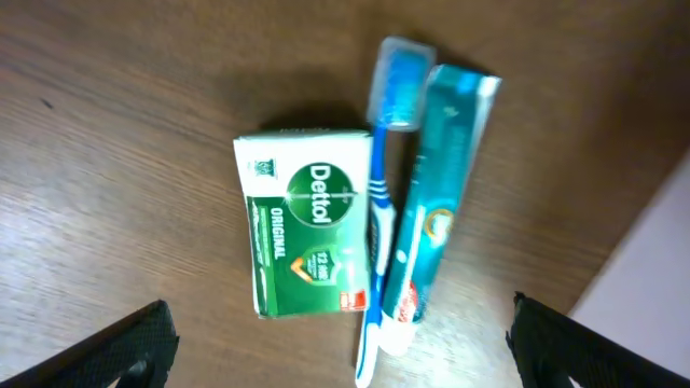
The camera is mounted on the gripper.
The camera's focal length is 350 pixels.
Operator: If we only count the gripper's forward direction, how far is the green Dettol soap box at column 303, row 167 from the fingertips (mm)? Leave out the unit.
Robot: 65
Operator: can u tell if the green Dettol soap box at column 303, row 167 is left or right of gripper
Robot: left
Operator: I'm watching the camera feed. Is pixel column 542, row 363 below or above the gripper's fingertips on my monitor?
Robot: below
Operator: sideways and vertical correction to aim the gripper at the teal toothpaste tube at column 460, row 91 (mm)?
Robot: right 50 / up 46
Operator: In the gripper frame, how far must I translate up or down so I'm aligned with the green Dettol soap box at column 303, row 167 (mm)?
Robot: up 18
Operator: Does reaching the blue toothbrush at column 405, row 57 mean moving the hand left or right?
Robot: right
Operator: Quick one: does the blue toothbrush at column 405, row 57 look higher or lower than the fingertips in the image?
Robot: higher
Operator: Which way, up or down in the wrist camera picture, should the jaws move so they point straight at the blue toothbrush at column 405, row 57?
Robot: up
